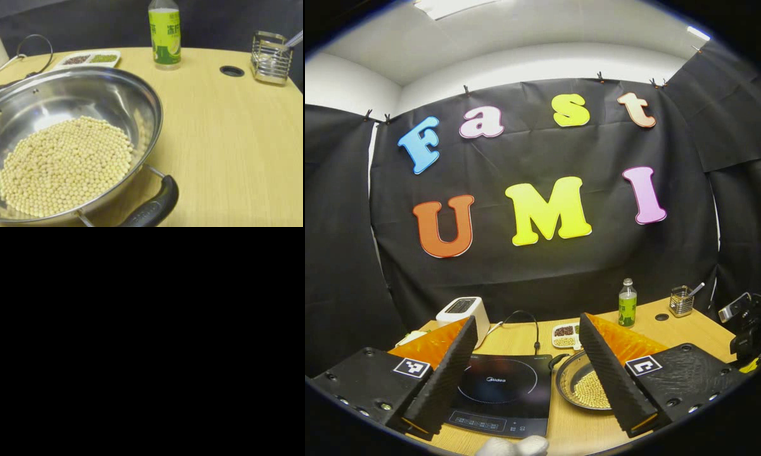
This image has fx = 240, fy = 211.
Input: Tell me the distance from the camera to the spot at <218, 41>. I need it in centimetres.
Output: about 70.9 cm
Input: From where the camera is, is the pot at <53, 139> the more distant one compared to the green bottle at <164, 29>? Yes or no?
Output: no
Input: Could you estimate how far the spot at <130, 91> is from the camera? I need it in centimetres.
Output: about 29.6 cm
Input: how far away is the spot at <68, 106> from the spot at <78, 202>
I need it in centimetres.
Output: about 17.3 cm
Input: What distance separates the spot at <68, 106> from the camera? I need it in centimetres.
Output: about 32.8 cm
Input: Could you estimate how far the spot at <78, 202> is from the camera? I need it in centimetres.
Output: about 21.0 cm
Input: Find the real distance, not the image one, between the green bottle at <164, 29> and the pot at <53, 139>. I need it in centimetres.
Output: about 32.0 cm
